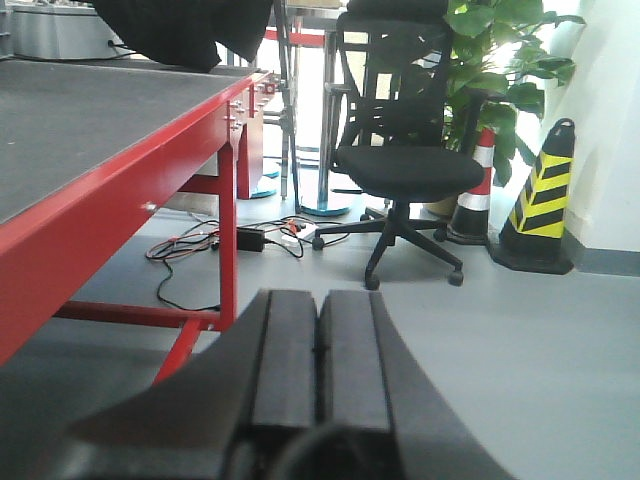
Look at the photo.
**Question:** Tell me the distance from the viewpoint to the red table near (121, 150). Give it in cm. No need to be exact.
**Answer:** around 68 centimeters

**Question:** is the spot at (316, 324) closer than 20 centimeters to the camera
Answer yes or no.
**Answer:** yes

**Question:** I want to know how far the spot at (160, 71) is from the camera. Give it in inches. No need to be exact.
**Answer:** around 56 inches

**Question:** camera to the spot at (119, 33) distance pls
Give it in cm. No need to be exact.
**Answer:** around 140 centimeters

